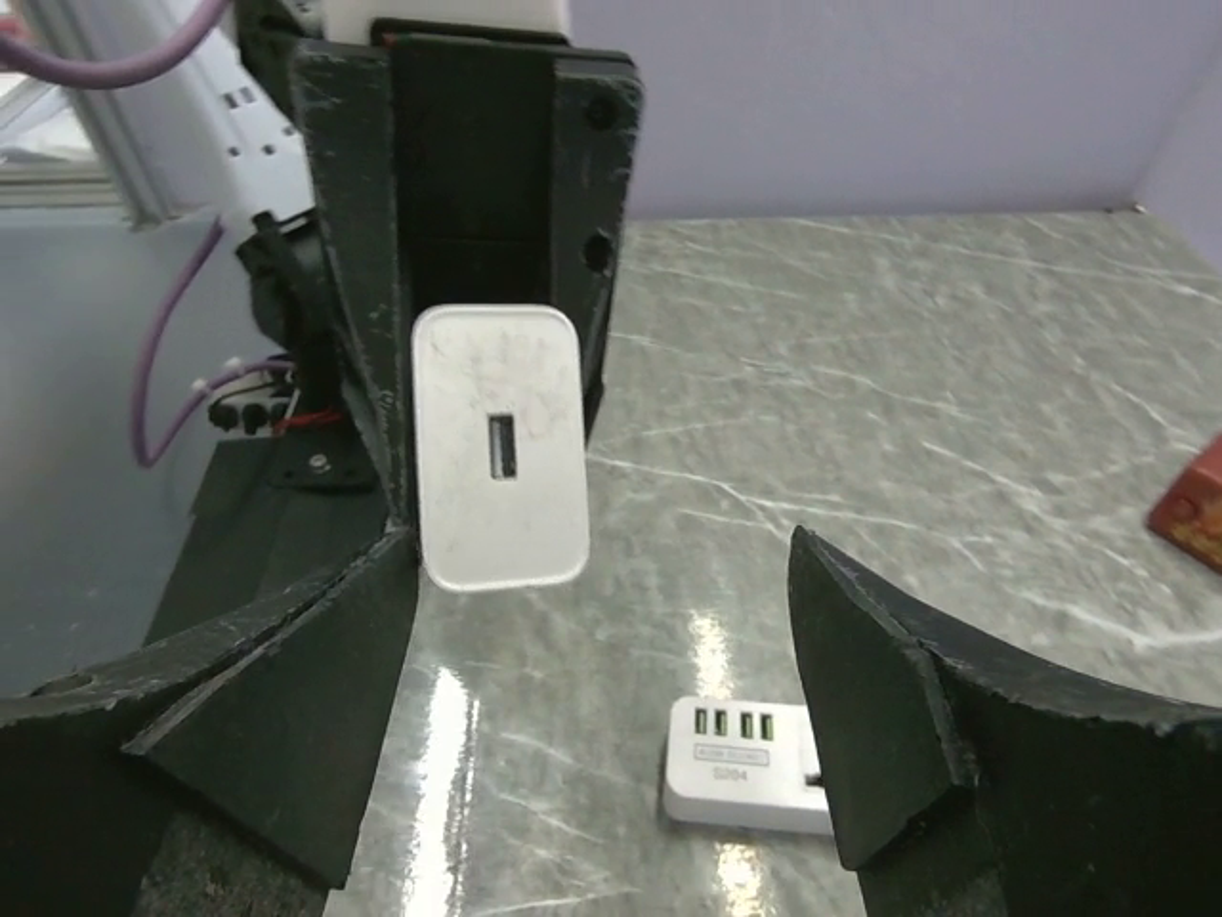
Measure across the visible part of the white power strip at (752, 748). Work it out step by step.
Physical span ~ 5.5 cm
Edge pixels: (746, 828), (756, 704)
Span in the image = sqrt((756 - 746)**2 + (828 - 704)**2) = 124 px
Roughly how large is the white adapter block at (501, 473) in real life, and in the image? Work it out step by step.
Physical span ~ 5.3 cm
Edge pixels: (493, 307), (507, 587)
Span in the image = sqrt((507 - 493)**2 + (587 - 307)**2) = 280 px
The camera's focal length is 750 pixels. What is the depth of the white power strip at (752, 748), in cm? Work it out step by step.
Depth = focal length * physical span / span in the image = 750 * 5.5 / 124 = 33.3 cm
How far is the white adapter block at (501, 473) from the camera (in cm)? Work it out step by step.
Depth = focal length * physical span / span in the image = 750 * 5.3 / 280 = 14.2 cm
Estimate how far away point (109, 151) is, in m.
0.67
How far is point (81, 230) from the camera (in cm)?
72.0
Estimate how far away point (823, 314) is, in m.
0.63
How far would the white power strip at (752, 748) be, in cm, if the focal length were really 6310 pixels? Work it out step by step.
Depth = focal length * physical span / span in the image = 6310 * 5.5 / 124 = 279.9 cm
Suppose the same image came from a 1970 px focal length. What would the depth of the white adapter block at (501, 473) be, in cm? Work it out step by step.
Depth = focal length * physical span / span in the image = 1970 * 5.3 / 280 = 37.3 cm
